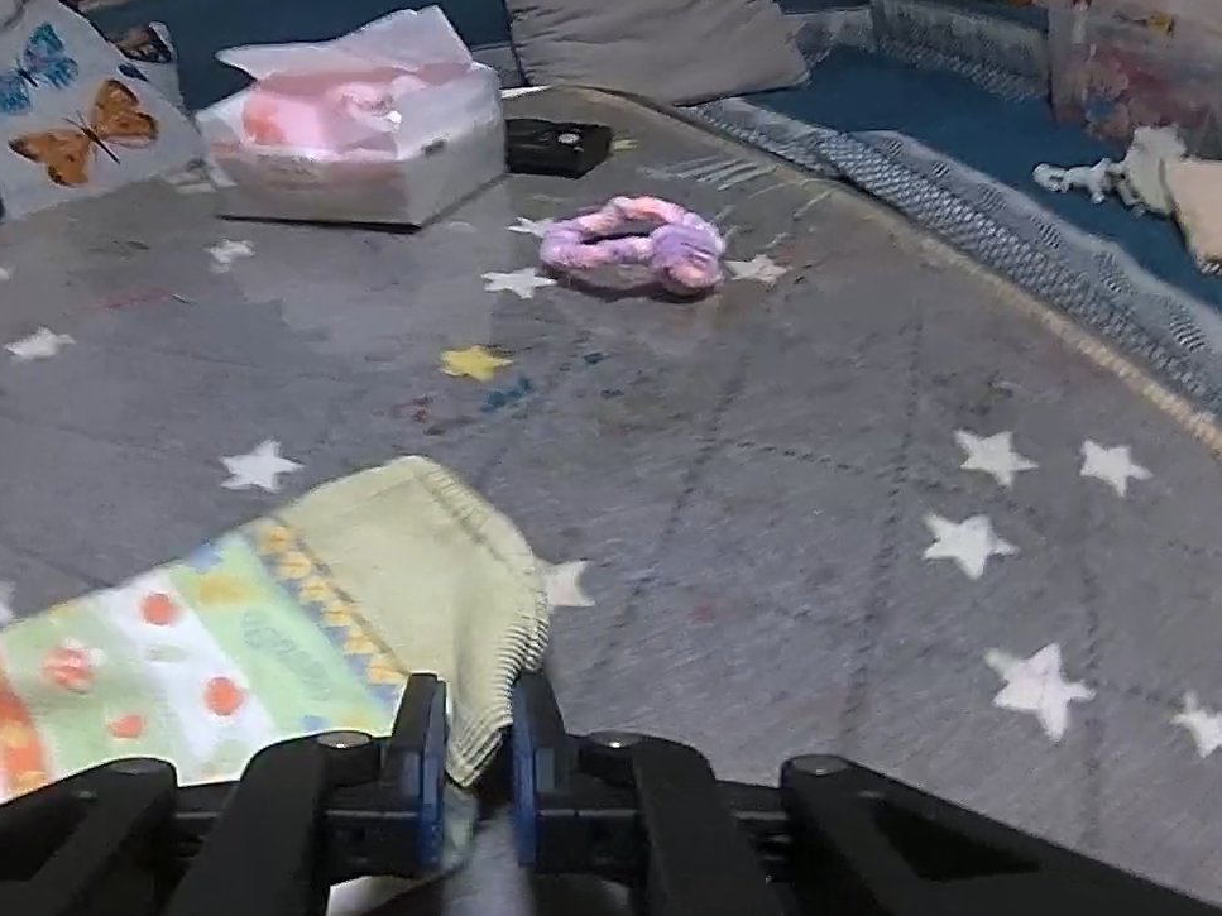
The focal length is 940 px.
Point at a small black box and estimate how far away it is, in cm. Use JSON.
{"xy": [556, 144], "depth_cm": 42.9}
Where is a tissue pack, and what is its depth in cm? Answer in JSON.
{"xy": [356, 139], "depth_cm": 37.6}
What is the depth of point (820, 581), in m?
0.19
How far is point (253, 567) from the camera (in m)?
0.21
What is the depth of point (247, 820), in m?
0.08
